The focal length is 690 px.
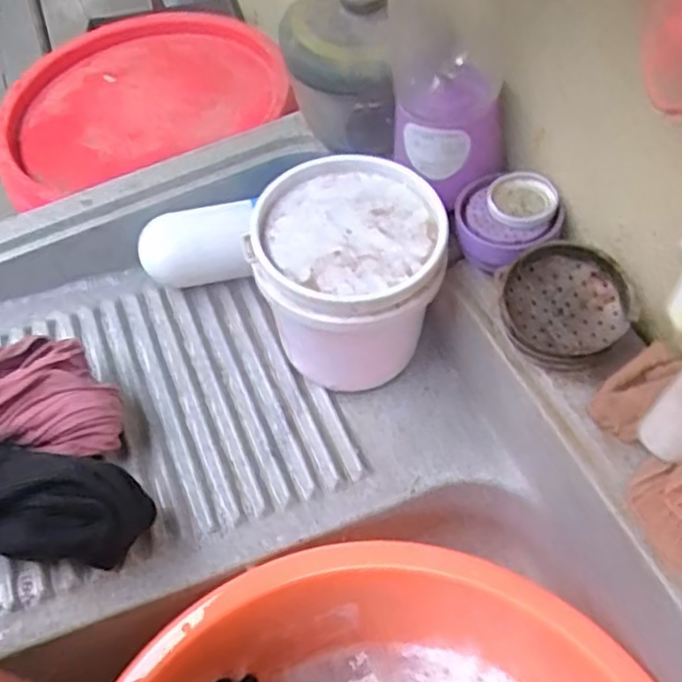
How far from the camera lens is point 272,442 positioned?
48.9 cm

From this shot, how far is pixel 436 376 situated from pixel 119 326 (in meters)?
0.253

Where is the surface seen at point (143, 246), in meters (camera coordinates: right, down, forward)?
(-0.155, -0.074, 0.537)

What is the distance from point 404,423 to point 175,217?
242 mm

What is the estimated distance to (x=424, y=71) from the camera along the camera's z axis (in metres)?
0.445

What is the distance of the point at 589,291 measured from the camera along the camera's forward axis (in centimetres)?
42.4

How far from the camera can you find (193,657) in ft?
1.407

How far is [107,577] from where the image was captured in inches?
16.85

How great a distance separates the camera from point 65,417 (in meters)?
0.441

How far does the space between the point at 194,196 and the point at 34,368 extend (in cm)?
18.7

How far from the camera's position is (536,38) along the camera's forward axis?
1.413 feet

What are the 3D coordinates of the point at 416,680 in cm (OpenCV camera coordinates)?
(5.2, 23.7, 47.4)

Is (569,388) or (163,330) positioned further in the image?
(163,330)

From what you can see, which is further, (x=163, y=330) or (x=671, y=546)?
(x=163, y=330)

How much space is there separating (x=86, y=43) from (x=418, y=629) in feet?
2.148

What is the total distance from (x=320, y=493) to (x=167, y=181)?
27.5 centimetres

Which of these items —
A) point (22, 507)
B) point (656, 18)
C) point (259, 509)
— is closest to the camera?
point (656, 18)

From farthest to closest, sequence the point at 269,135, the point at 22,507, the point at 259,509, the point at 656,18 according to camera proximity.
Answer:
the point at 269,135 → the point at 259,509 → the point at 22,507 → the point at 656,18

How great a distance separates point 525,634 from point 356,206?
294 millimetres

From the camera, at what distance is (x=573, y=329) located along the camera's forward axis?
41.5 centimetres

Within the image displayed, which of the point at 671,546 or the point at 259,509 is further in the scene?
the point at 259,509

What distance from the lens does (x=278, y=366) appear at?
52.9 cm

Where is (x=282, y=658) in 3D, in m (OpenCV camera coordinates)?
(-0.042, 0.226, 0.484)
